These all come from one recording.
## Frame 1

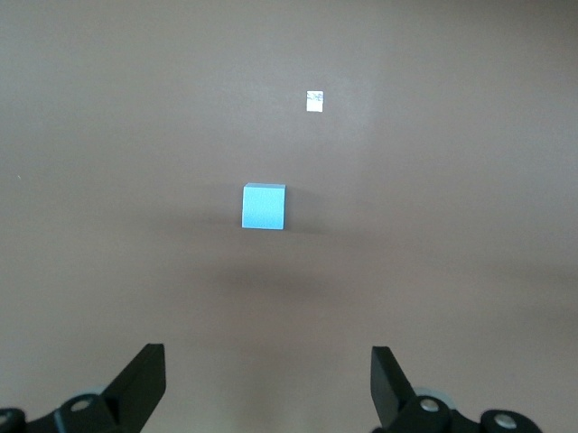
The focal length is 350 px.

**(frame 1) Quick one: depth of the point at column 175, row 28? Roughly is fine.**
511 mm

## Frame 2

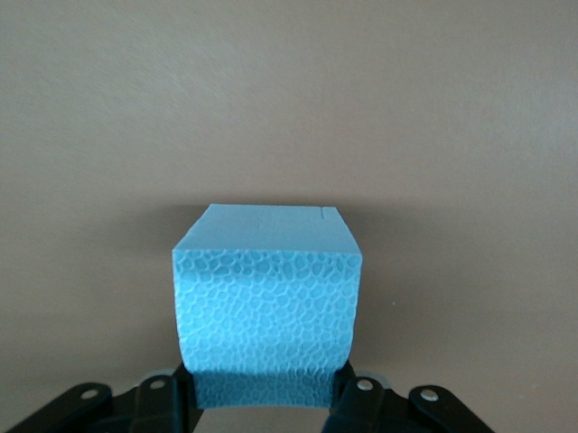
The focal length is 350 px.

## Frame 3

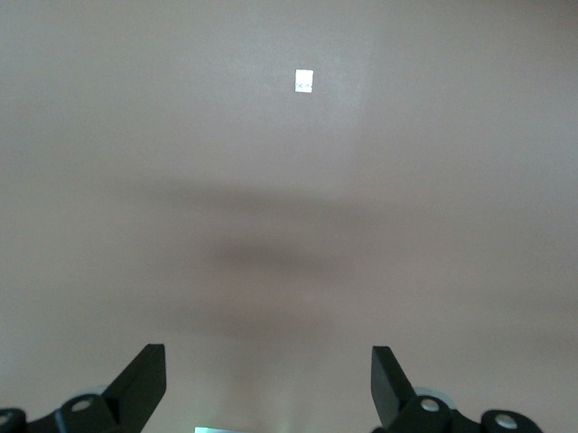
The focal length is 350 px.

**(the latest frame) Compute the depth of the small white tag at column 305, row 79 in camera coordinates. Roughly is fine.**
507 mm

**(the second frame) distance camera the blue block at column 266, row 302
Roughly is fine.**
123 mm

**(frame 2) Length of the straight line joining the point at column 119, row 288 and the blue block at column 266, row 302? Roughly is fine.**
111 mm

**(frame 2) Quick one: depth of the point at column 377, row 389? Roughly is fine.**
111 mm

